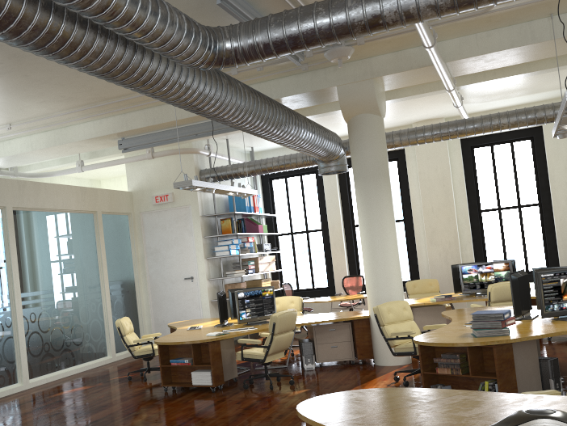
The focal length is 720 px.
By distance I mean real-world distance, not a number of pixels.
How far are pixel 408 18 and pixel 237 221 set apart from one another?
411 inches

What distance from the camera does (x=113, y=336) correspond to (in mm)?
13925

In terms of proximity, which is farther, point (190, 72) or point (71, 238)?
point (71, 238)

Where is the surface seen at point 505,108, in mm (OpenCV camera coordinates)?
(4621, -2215, 17108)

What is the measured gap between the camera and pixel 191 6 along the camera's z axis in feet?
24.9

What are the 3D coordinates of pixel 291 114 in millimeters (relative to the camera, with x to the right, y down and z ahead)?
(90, -1333, 10092)

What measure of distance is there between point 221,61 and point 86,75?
3995 mm

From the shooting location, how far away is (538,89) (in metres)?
15.4

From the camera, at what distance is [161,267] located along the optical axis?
1529cm

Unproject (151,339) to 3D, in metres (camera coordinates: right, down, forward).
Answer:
(-2.03, 1.97, 11.02)

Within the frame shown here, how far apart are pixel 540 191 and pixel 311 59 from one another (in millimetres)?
8427

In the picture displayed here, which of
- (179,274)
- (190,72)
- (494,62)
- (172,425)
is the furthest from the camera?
(179,274)

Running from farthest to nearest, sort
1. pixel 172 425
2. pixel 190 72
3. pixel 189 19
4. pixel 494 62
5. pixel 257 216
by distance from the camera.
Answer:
1. pixel 257 216
2. pixel 494 62
3. pixel 172 425
4. pixel 190 72
5. pixel 189 19

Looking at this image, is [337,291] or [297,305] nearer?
[297,305]

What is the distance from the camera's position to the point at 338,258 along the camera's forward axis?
18.0 meters

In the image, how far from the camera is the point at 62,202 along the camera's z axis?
12.8m

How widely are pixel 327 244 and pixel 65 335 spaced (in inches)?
306

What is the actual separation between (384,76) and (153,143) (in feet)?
13.0

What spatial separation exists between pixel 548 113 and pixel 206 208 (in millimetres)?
6469

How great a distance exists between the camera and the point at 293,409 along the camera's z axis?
8.31m

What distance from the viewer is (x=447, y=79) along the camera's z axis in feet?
36.7

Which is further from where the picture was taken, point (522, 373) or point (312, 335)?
point (312, 335)

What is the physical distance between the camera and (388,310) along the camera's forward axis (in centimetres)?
965
